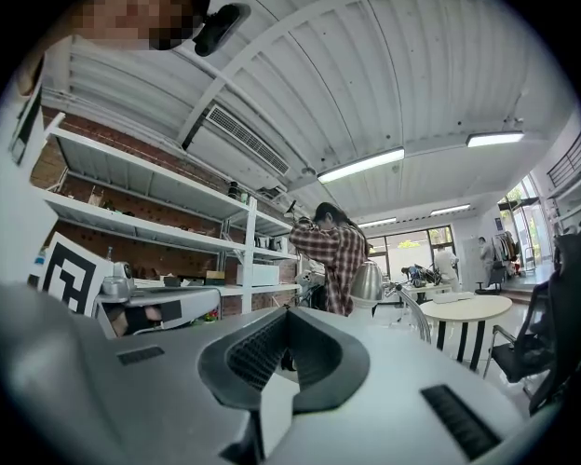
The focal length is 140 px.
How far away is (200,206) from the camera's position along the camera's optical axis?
1396 millimetres

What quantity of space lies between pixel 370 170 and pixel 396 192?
115.6cm

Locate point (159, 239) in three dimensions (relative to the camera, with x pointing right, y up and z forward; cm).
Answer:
(-126.1, -6.0, 106.1)

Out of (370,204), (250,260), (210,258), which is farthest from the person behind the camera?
(370,204)

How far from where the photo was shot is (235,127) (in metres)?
1.302

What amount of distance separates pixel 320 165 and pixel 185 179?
201.9 cm

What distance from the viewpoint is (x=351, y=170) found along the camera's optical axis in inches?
70.72

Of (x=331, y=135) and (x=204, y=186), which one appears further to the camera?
(x=331, y=135)

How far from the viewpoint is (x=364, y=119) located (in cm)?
140.6

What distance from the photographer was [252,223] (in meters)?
1.489

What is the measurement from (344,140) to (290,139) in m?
0.816

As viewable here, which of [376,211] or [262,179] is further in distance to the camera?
[376,211]

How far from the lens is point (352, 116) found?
139.3 cm

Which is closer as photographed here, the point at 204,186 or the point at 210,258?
the point at 204,186

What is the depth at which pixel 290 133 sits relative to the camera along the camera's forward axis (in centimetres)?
168.4

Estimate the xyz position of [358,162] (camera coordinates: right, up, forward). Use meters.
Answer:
(0.882, 0.917, 1.651)

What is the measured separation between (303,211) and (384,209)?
2299 mm

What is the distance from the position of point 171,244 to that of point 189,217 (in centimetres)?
39.8

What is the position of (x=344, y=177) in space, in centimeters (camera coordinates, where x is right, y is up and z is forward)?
(106.1, 107.5, 256.7)

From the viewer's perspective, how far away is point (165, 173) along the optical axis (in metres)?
0.812

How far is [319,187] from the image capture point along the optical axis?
288.9 centimetres

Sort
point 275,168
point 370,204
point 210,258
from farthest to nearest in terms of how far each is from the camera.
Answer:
point 370,204 > point 275,168 > point 210,258

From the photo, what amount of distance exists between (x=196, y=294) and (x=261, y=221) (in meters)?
1.723
